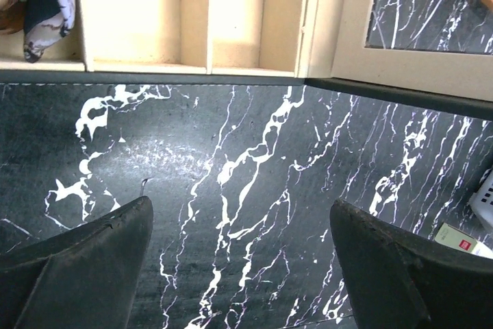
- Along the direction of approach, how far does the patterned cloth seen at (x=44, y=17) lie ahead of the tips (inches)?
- 1.3 inches
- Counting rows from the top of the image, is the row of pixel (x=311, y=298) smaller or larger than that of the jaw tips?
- larger
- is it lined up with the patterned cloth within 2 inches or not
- no
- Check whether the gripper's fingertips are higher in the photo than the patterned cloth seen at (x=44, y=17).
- no
